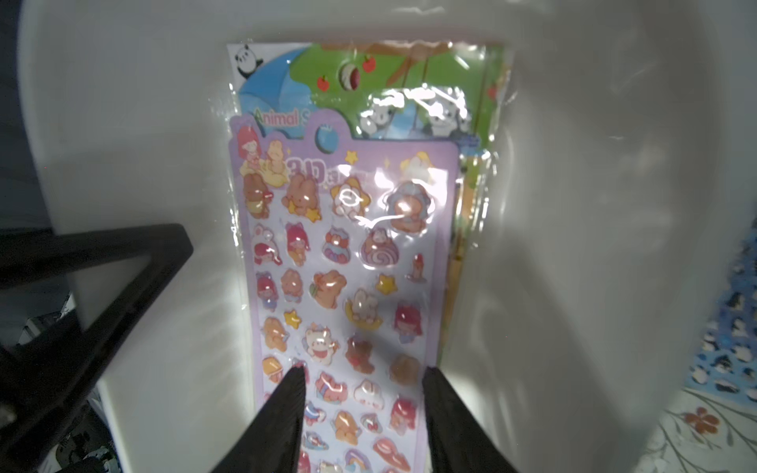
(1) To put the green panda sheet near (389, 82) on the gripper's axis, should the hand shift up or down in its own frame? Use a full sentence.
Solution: In the end effector's frame, the vertical direction toward the green panda sheet near (389, 82) is up.
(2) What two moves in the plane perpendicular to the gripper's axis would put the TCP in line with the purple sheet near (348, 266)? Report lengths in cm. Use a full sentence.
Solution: The sideways and vertical offset from the gripper's axis to the purple sheet near (348, 266) is 0.8 cm to the left and 3.0 cm up.
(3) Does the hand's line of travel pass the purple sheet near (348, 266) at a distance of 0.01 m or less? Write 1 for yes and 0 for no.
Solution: 0
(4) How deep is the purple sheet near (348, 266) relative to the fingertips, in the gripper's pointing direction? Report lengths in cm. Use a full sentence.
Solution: The fingertips would draw even with the purple sheet near (348, 266) after a forward move of 2.5 cm.
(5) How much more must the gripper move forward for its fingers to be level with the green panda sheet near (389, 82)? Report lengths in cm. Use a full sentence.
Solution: The approach depth from the fingertips to the green panda sheet near (389, 82) is about 3.3 cm.
